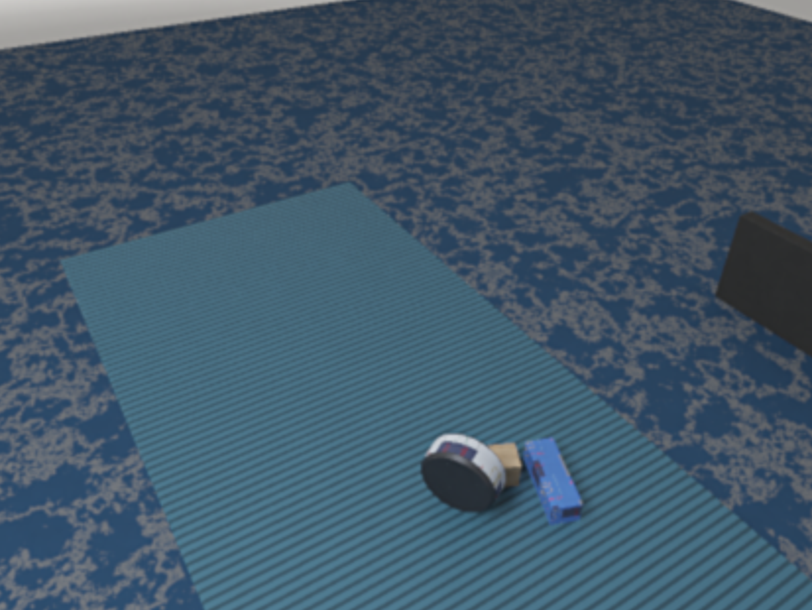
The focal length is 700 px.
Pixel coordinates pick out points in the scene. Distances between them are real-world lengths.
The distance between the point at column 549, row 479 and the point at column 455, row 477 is 10.6 centimeters.
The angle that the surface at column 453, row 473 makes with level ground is 90 degrees.
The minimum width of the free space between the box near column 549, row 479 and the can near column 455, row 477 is 4.2 centimeters.
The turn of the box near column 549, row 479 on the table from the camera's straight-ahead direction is 9 degrees.
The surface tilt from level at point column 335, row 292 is 0 degrees.
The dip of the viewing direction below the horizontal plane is 37 degrees.
